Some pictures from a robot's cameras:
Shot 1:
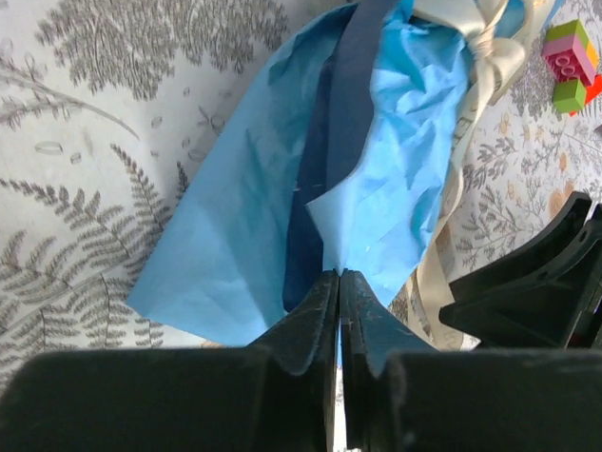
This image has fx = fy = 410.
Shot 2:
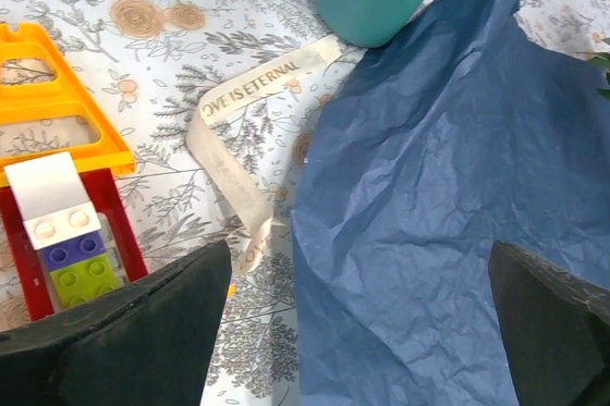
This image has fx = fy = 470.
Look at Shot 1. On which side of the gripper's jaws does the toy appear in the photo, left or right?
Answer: right
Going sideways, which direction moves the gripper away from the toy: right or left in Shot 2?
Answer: right
